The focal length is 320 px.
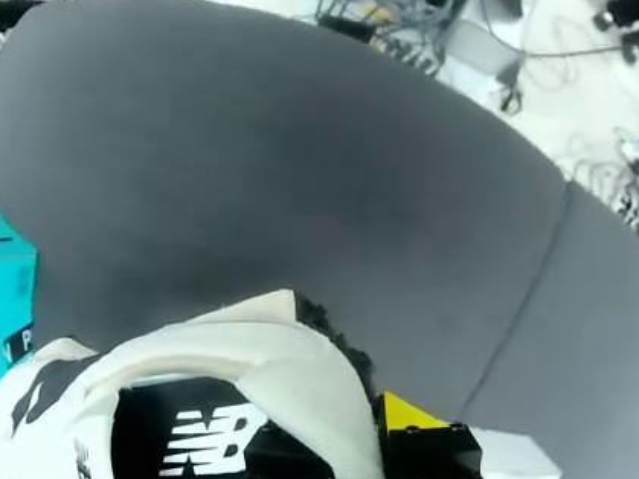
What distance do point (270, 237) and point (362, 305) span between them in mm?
125

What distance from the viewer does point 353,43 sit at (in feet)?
1.100

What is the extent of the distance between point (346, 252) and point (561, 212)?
0.288 metres

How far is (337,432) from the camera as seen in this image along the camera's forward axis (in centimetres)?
7.4

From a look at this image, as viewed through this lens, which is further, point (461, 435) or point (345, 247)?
point (345, 247)

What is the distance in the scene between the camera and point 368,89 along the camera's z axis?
337mm

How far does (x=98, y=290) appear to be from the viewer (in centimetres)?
36.1

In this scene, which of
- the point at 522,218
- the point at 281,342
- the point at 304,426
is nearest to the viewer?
the point at 304,426

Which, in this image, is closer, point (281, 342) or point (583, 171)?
point (281, 342)

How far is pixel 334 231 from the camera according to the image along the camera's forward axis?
0.345 metres

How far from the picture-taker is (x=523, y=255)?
337mm

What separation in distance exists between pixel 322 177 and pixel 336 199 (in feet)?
0.090

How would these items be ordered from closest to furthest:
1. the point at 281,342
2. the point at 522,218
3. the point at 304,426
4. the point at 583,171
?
1. the point at 304,426
2. the point at 281,342
3. the point at 522,218
4. the point at 583,171

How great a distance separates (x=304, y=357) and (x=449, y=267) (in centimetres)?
29.3

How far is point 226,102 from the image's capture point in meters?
0.343

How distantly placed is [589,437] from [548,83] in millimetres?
1381

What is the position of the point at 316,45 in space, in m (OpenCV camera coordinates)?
(-0.012, -0.233, 0.337)

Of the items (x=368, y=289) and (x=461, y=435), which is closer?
(x=461, y=435)

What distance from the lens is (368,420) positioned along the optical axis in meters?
0.084

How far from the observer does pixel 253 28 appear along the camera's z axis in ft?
1.112

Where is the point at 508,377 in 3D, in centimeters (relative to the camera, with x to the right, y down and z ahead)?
(24.8, 18.1, 34.5)

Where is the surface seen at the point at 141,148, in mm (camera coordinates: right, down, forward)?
(-226, -117, 349)

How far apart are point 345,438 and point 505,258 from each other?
343 mm
